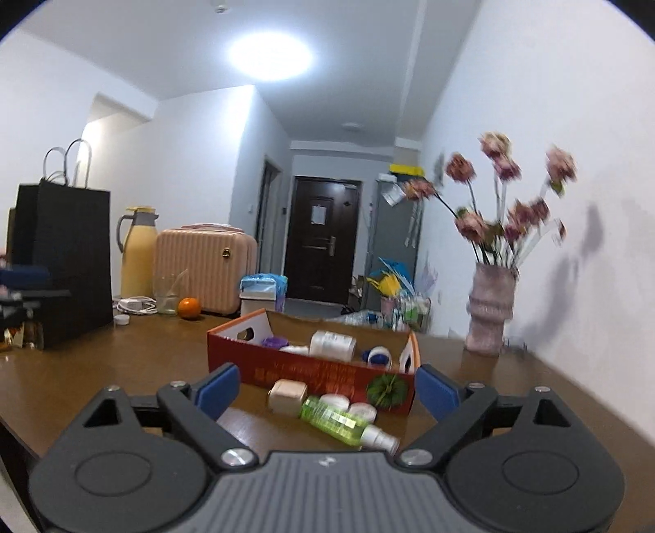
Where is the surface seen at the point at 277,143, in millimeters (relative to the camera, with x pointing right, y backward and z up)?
(-748, -4034, 2238)

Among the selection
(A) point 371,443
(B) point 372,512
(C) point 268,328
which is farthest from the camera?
(C) point 268,328

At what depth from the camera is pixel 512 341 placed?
33.54 inches

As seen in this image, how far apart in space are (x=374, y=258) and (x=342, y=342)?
281.2cm

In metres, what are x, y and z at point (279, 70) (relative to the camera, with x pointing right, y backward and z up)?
(-0.498, -2.424, 2.278)

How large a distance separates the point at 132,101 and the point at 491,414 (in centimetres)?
405.9

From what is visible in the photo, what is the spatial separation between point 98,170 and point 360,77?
356.8cm

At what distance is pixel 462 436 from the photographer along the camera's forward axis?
0.063 m

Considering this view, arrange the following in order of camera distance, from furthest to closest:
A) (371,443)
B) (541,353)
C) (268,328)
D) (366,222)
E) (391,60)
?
(366,222), (391,60), (541,353), (268,328), (371,443)

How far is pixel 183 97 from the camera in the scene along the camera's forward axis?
2820 mm

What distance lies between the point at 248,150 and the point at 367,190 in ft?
7.829

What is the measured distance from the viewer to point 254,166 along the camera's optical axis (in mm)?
3367

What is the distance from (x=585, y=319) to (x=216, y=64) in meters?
3.401

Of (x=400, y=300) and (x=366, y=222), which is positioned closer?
(x=400, y=300)

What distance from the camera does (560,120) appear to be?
1.952 ft

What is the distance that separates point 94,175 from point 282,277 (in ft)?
13.558

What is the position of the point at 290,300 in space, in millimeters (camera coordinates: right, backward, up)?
(-660, -5183, -67)

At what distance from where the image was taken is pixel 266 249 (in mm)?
4400

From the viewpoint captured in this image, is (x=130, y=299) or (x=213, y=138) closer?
(x=130, y=299)

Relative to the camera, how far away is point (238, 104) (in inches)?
109.38

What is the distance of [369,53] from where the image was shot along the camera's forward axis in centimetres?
201.7

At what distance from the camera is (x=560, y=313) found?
2.137 feet

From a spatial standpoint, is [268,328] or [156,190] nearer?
[268,328]
